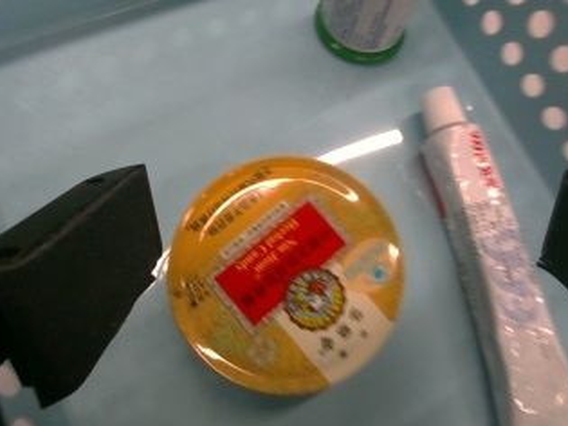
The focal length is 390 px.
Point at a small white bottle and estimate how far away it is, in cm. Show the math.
Position in the image: (363, 26)
Endpoints: (318, 32), (404, 32)
Size in the image = 404 − 318 = 86 px
True size ≈ 3.4 cm
Distance = focal length × true size ÷ size in the image = 390 × 3.4 ÷ 86 = 15.4 cm
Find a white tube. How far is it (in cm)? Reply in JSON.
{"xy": [493, 262], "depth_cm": 13.0}
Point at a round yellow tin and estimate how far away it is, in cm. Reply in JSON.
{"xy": [287, 273], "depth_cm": 11.5}
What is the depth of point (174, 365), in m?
0.13
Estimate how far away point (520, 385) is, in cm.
12.6
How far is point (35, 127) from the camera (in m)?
0.14
